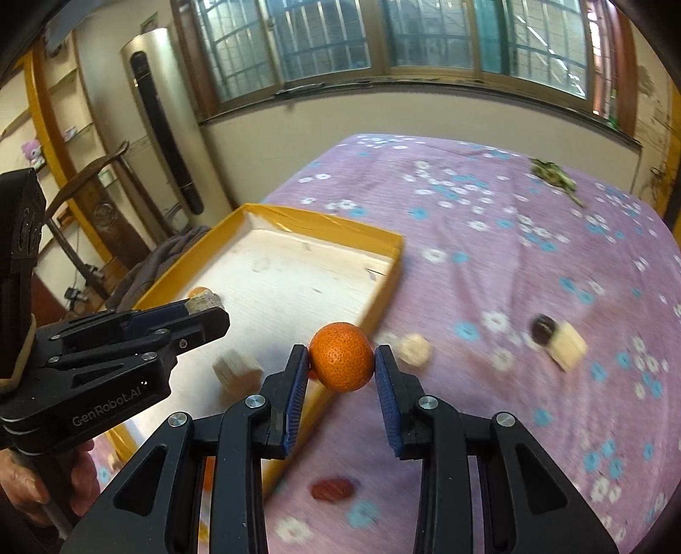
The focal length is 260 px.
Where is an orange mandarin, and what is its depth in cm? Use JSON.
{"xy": [341, 356], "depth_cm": 10.6}
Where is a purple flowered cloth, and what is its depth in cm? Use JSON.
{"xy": [532, 239], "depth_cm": 26.7}
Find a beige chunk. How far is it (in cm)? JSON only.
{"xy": [415, 348], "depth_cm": 19.5}
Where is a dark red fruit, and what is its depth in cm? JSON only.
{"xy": [332, 489], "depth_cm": 13.2}
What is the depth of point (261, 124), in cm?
135.9
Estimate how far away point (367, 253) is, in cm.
28.5
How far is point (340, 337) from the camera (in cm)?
11.1
